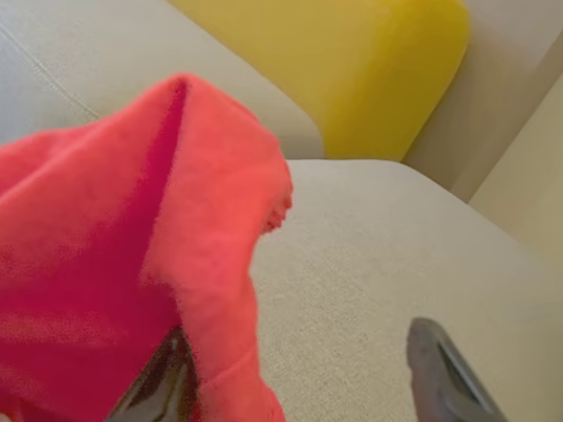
Distance from camera: which is greater, point 385,132 or point 360,241?
point 385,132

Need depth of point 202,47 from the camera. In cm, please.
99.6cm

Which sits in front relative to the camera, point 78,90 or point 377,81?
point 78,90

Estimate how far from the lens point 398,417 is. In cm, please.
36.3cm

How far off is point 444,138 from whoever took this picture? In cm, please.
123.8cm

If you stretched a string from point 78,90 straight to point 398,417, how long would it be? In cm, please.
55.6cm

